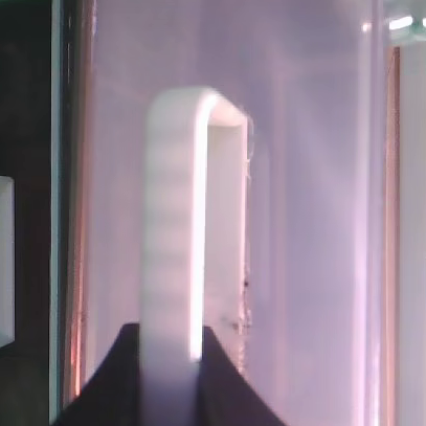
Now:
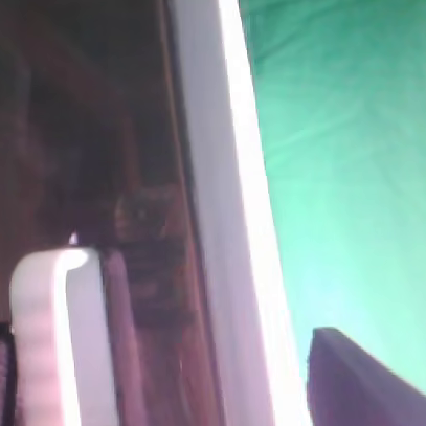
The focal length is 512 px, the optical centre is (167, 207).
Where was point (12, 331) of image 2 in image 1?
on the gripper
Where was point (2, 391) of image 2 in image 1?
on the gripper
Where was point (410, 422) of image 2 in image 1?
on the gripper
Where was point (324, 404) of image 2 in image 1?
on the gripper
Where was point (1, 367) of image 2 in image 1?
on the gripper
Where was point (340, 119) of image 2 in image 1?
out of view
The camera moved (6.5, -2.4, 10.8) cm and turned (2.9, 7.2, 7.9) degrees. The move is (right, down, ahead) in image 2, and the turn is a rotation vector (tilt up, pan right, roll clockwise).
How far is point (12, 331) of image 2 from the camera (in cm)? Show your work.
In image 1: it moves with the camera, so can't triangulate
Estimated depth: about 10.9 cm
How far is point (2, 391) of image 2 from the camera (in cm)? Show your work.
In image 1: it moves with the camera, so can't triangulate
Estimated depth: about 10.2 cm
